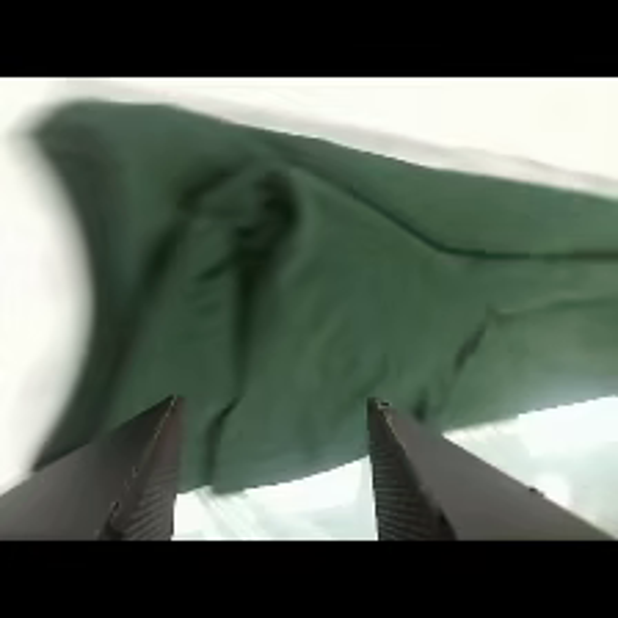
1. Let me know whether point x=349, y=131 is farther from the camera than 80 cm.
No.
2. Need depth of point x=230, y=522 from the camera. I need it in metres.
0.371
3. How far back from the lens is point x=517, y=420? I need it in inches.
20.2
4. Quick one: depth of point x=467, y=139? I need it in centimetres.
37.8
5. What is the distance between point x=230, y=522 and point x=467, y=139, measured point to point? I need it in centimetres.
25.5
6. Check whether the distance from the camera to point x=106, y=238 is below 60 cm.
Yes.
